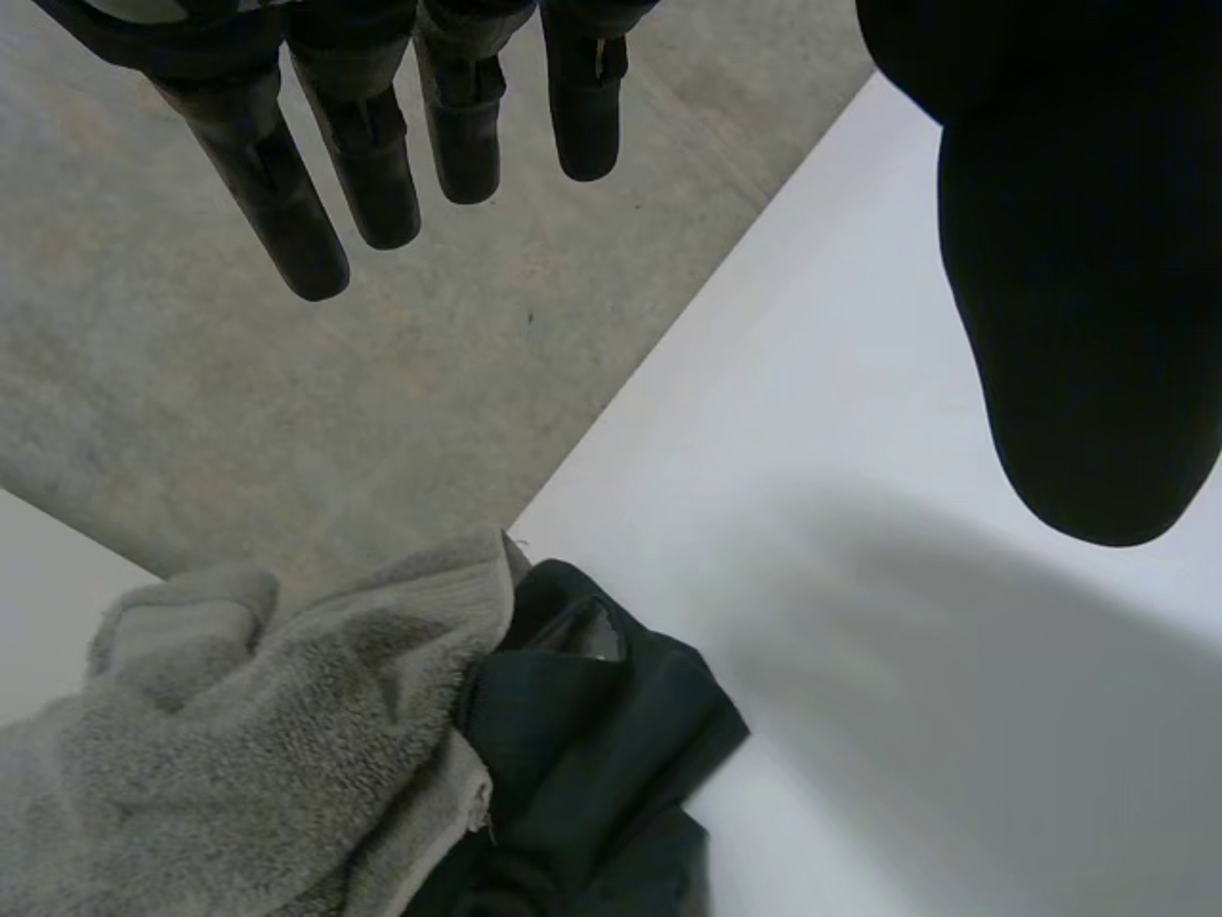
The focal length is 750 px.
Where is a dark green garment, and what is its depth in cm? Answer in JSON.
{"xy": [575, 755], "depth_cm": 27.1}
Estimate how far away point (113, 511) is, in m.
0.604
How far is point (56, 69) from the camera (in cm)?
52.2
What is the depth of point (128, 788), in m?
0.240
